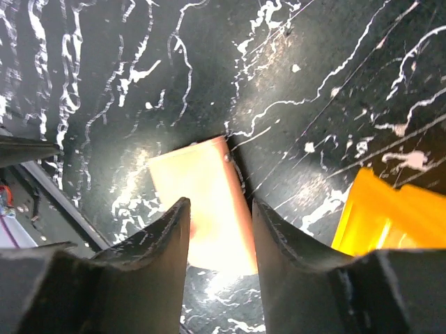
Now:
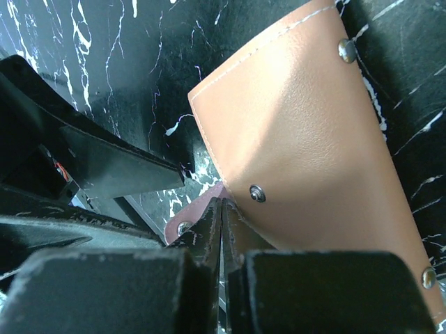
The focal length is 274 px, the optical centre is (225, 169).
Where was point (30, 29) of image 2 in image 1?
[10, 79]
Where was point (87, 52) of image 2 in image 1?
[72, 112]
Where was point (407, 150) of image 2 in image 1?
[252, 196]
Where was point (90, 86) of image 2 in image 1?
[68, 133]
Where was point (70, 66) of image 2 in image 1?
[50, 115]
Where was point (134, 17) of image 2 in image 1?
[120, 106]
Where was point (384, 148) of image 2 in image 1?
[242, 195]
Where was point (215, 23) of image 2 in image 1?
[172, 125]
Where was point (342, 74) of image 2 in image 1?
[225, 165]
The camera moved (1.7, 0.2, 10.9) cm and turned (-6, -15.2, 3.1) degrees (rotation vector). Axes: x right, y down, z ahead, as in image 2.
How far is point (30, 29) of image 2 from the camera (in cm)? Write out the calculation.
Match in image 1: (10, 79)
Lens distortion: small
Without the rotation = (10, 79) rotated by (6, 15.2, -3.1) degrees = (100, 71)
Parallax in x = 100 - 30 = 70 px
Pixels from centre = 100 - 225 = -125 px
Depth = (focal length × move right - pixels from centre × move ahead) / parallax = (274 × 1.7 - (-125) × 10.9) / 70 = (465.8 - (-1362.5)) / 70 = 1828.3 / 70 = 26.1 cm
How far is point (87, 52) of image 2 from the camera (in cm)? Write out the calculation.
Match in image 1: (72, 112)
Lens distortion: small
Without the rotation = (72, 112) rotated by (6, 15.2, -3.1) degrees = (151, 95)
Parallax in x = 151 - 87 = 64 px
Pixels from centre = 151 - 225 = -74 px
Depth = (focal length × move right - pixels from centre × move ahead) / parallax = (274 × 1.7 - (-74) × 10.9) / 64 = (465.8 - (-806.6)) / 64 = 1272.4 / 64 = 19.9 cm
